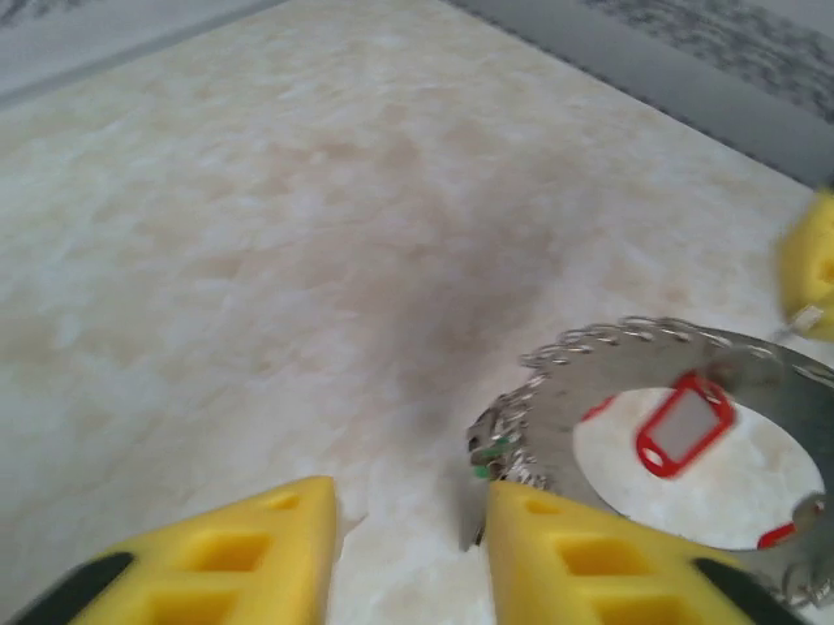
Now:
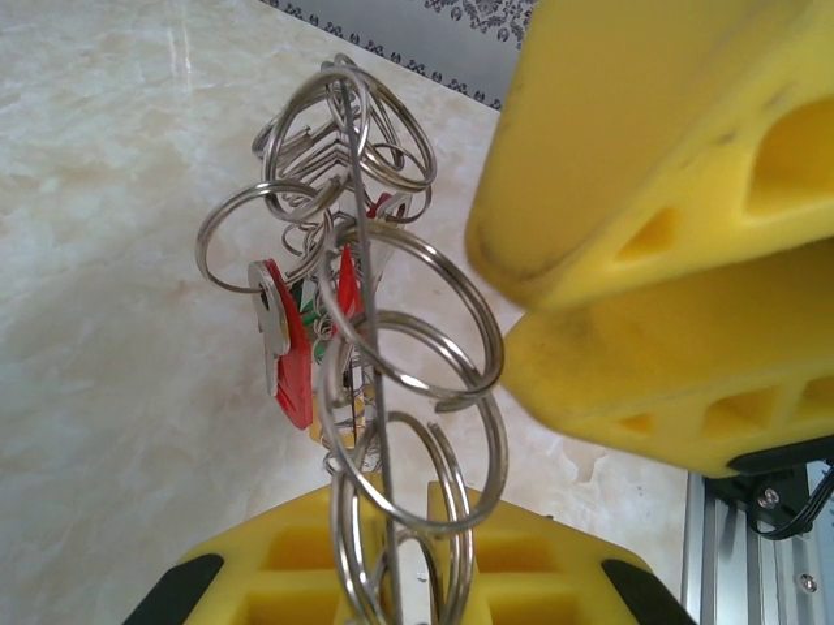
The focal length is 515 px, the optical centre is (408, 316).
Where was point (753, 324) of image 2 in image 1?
out of view
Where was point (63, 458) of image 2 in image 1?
[339, 367]
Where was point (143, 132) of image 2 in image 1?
[383, 120]
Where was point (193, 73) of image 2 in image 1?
[419, 75]
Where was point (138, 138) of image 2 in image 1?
[379, 125]
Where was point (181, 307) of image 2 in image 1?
[420, 266]
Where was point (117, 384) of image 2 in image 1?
[375, 318]
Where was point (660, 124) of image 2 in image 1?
out of view
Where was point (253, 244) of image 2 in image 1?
[474, 222]
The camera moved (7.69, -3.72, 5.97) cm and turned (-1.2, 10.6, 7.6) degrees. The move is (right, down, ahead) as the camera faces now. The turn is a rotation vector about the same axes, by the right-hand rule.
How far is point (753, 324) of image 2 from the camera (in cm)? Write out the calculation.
Same point in image 1: out of view, so can't triangulate
Depth by eye ≈ 6.9 cm
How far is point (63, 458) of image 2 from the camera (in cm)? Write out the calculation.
Same point in image 1: (339, 367)
Lens distortion: small
Corrected for the turn = (339, 367) rotated by (1.2, -10.6, -7.6) degrees = (246, 374)
Shift in x = 246 - 63 = 183 px
Pixels from centre = 246 - 408 = -162 px
Depth = (focal length · move right - pixels from centre · move ahead) / shift = (515 · 7.69 - (-162) · 5.97) / 183 = (3960.35 - (-967.14)) / 183 = 4927.49 / 183 = 26.9 cm
